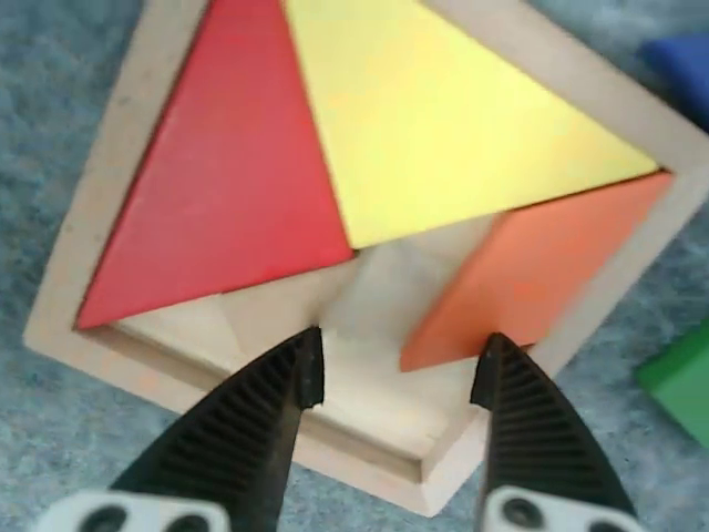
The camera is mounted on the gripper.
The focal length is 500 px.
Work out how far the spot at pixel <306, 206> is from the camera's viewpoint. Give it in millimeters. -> Close to 114 mm.
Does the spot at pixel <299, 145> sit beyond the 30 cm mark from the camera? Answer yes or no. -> no
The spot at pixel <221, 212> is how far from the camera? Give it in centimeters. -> The depth is 11.4 cm.
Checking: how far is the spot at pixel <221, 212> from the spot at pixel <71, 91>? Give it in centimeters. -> 4.6 cm or so.
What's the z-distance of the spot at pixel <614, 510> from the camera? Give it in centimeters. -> Its depth is about 7.4 cm.
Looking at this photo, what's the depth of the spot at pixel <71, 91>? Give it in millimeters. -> Around 117 mm.
